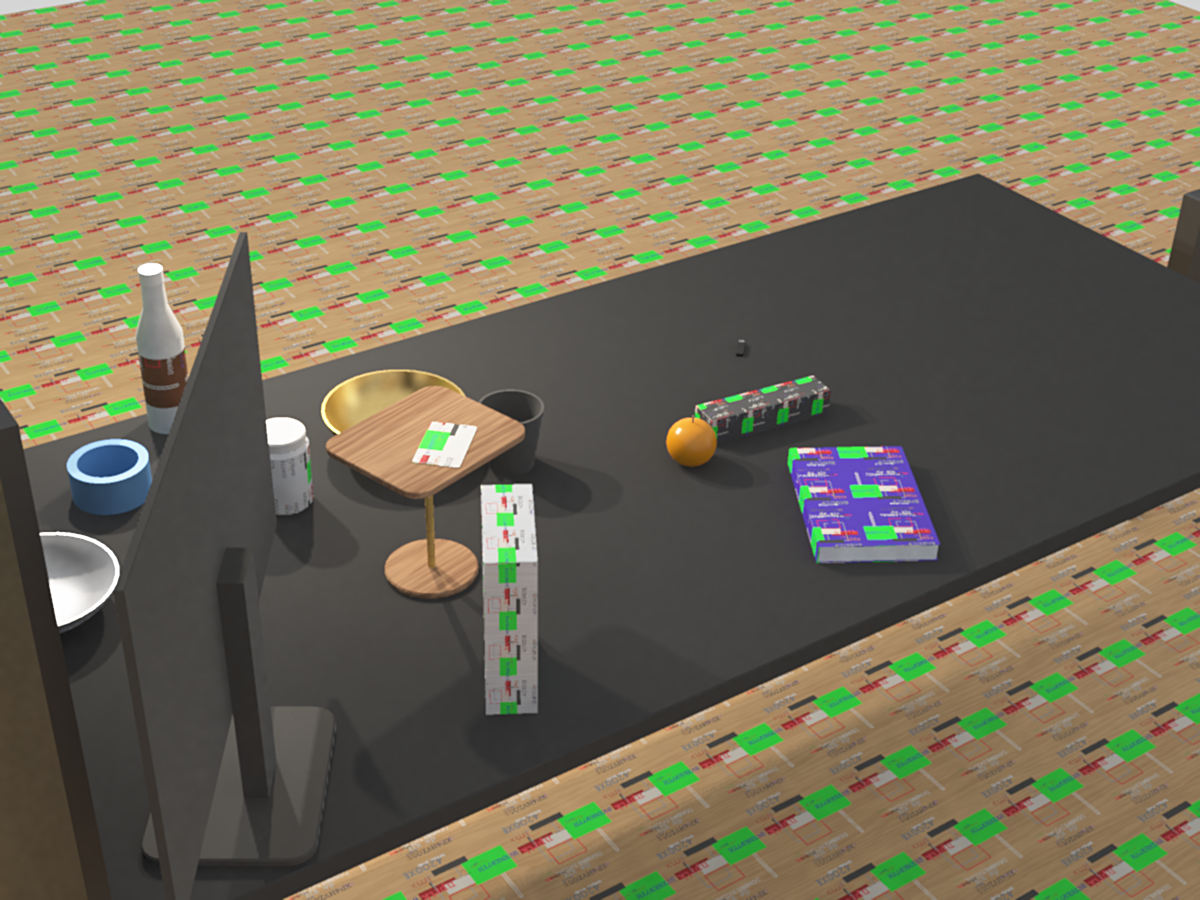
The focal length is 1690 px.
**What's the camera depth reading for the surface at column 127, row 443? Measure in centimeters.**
Estimated at 215 centimetres.

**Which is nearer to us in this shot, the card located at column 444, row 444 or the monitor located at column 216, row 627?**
That would be the monitor.

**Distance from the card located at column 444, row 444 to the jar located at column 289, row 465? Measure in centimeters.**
26 centimetres or so.

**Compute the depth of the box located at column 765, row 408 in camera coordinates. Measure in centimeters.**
228 centimetres.

